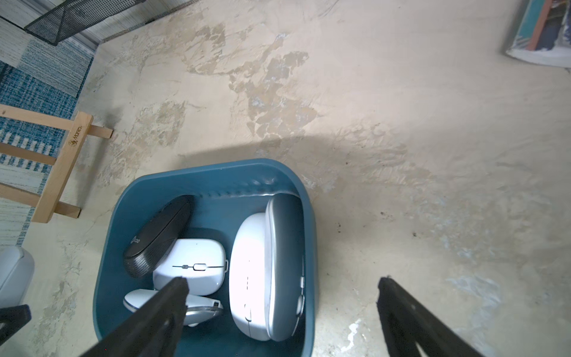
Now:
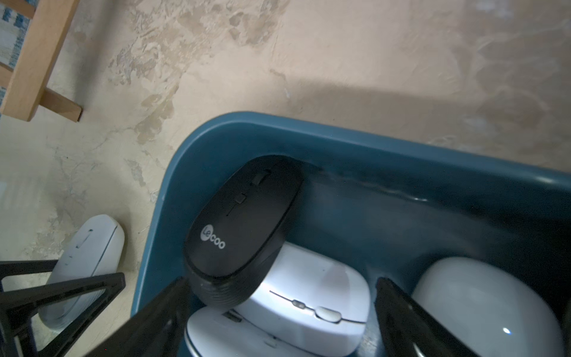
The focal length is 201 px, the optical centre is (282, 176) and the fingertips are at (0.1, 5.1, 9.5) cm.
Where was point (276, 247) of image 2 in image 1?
[169, 238]
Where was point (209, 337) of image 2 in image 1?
[135, 296]
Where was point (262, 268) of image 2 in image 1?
[159, 248]
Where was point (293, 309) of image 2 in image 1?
[182, 270]
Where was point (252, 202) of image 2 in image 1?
[157, 218]
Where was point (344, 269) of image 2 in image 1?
[208, 240]
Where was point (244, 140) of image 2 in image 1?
[152, 190]
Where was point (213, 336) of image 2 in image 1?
[138, 295]
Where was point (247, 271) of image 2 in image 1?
[149, 249]
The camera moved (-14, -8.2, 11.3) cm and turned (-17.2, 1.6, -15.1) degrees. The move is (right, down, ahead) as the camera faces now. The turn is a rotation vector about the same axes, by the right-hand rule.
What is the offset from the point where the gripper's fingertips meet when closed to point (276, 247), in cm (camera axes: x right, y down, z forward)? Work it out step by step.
Same point in image 1: (169, 238)
Lens distortion: small
Without the rotation = (169, 238) rotated by (17.2, -1.6, 15.1) degrees = (160, 145)
Parallax in x = 160 - 276 = -116 px
Pixels from centre = 160 - 282 = -122 px
Depth = (focal length * move right - pixels from centre * move ahead) / parallax = (201 * (-14) - (-122) * 11.3) / (-116) = (-2814 - (-1378.6)) / (-116) = -1435.4 / (-116) = 12.4 cm
Right of the camera: about -0.3 cm
Down from the camera: about 4.0 cm
Offset = (right, down, depth) - fingertips = (-0.3, 4.0, 12.4) - (0.1, 5.1, 9.5) = (-0.4, -1.1, 2.9) cm
Between the fingers? no
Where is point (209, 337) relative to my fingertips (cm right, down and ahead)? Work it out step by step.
Same point in image 1: (135, 296)
Lens distortion: small
Without the rotation = (135, 296) rotated by (17.2, -1.6, 15.1) degrees = (124, 189)
Parallax in y = 189 - 337 = -148 px
Pixels from centre = 189 - 176 = 13 px
Depth = (focal length * move down - pixels from centre * move ahead) / parallax = (201 * (-8.2) - 13 * 11.3) / (-148) = (-1648.2 - 146.9) / (-148) = -1795.1 / (-148) = 12.1 cm
Right of the camera: about -4.4 cm
Down from the camera: about 9.0 cm
Offset = (right, down, depth) - fingertips = (-4.4, 9.0, 12.1) - (0.1, 5.1, 9.5) = (-4.5, 3.9, 2.6) cm
Between the fingers? no
